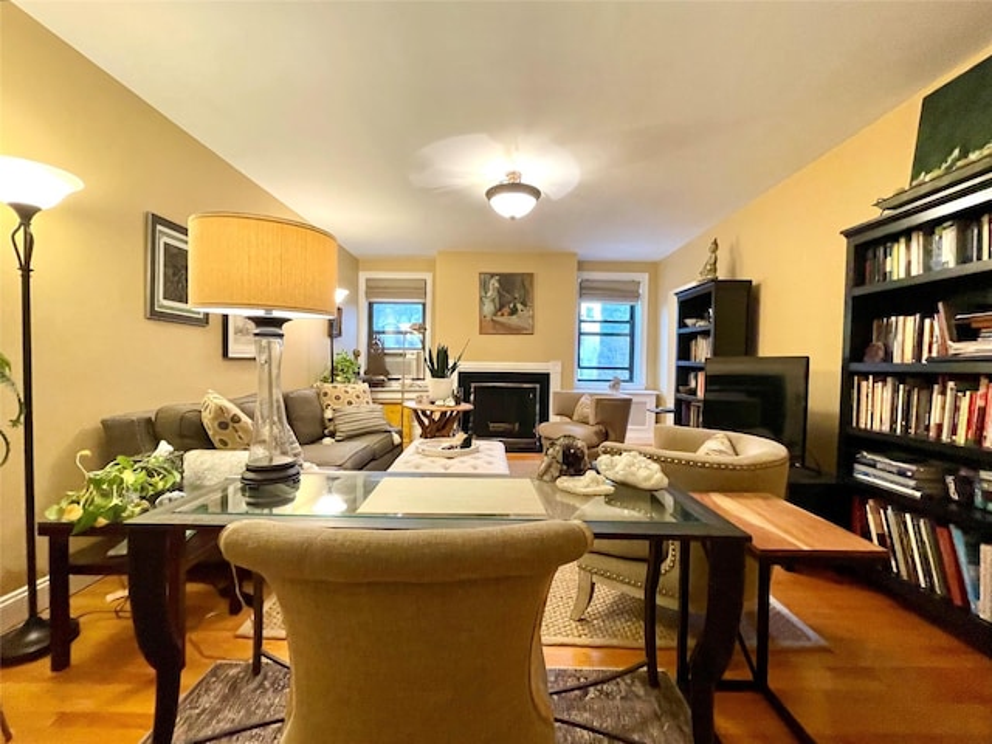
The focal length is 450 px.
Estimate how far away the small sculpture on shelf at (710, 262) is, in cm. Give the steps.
Edge pixels: (713, 238), (710, 280)
Physical size ≈ 36.2 cm
Size in pixels = √((713 - 710)² + (280 - 238)²) = 42 px
Depth = focal length × physical size / size in pixels = 450 × 36.2 / 42 = 387.9 cm
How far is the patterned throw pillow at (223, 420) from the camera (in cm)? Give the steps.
Edge pixels: (219, 393), (219, 449)
Physical size ≈ 27.8 cm
Size in pixels = 449 - 393 = 56 px
Depth = focal length × physical size / size in pixels = 450 × 27.8 / 56 = 223.4 cm
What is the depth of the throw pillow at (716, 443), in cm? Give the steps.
Edge pixels: (696, 451), (736, 455)
Physical size ≈ 17.2 cm
Size in pixels = √((736 - 696)² + (455 - 451)²) = 40 px
Depth = focal length × physical size / size in pixels = 450 × 17.2 / 40 = 193.5 cm
